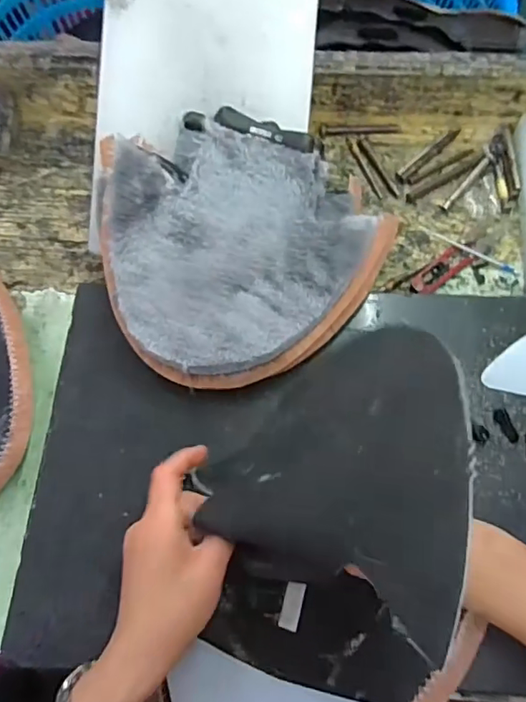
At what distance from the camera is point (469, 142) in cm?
56.9

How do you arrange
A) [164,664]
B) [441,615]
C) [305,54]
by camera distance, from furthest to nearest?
[305,54], [164,664], [441,615]

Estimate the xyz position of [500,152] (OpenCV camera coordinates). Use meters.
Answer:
(0.244, -0.204, 0.557)

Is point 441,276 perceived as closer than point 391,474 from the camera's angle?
No

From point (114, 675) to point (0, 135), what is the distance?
1.696ft

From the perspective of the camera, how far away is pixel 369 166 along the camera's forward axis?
1.840 feet

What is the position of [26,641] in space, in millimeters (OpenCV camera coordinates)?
(-168, 206, 377)

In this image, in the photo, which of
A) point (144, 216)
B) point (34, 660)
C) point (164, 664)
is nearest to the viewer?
point (164, 664)

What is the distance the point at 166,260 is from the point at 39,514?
0.724ft

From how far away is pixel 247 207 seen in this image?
451 mm

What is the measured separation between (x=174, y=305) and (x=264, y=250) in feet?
0.29

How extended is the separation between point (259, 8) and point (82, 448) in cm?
42.2

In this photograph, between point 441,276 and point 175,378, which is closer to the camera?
point 175,378

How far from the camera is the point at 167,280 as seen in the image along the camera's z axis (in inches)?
17.11

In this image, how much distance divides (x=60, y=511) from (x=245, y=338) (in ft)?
0.63

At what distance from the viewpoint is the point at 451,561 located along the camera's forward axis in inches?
10.75

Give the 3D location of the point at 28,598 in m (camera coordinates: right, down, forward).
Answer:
(-0.170, 0.180, 0.387)

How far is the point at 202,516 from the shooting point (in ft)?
1.14

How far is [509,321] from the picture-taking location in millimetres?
461

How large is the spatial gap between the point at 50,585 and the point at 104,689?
112 millimetres

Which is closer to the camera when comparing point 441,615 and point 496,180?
point 441,615

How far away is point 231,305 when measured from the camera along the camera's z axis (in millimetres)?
429

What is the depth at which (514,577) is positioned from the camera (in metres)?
0.33
